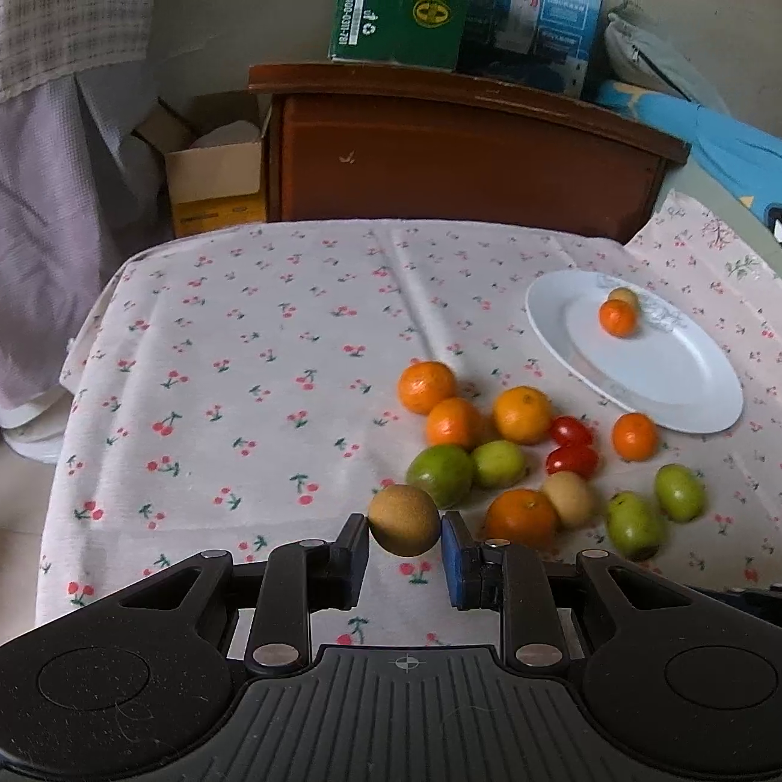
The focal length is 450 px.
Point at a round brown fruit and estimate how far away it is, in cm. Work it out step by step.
Pixel: (404, 520)
Opposite edges: (403, 485), (403, 557)
Apparent size = 557 − 485 = 72 px
True size ≈ 2.4 cm
Distance = focal length × true size / apparent size = 450 × 2.4 / 72 = 15.0 cm
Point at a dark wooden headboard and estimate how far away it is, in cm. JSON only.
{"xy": [456, 162], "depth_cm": 39.5}
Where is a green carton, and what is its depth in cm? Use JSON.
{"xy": [396, 30], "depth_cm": 27.9}
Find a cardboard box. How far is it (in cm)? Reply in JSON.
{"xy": [215, 180], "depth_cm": 45.4}
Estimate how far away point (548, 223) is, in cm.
46.6
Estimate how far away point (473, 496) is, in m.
0.216
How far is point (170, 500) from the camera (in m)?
0.189
